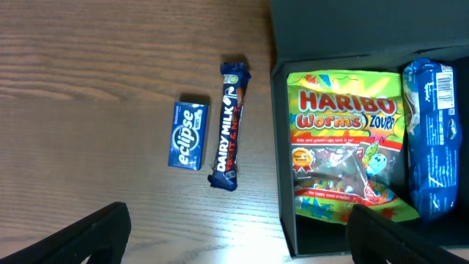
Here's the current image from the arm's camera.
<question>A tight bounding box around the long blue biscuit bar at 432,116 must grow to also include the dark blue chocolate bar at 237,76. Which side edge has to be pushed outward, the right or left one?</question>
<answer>Left.</answer>
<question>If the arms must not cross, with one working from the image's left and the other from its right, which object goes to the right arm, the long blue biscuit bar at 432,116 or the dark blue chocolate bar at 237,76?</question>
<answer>The long blue biscuit bar.</answer>
